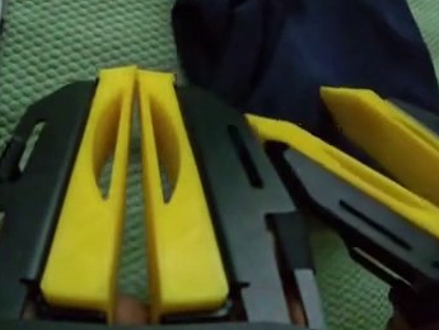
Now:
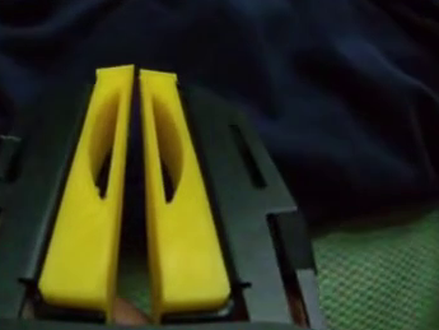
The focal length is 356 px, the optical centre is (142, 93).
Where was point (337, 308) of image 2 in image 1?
[369, 306]
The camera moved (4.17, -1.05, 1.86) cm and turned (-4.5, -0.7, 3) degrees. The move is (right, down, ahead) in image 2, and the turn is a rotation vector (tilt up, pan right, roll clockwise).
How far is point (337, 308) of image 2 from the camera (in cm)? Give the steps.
Same point in image 1: (369, 306)
Lens distortion: too large to triangulate
Depth by eye ≈ 17.0 cm
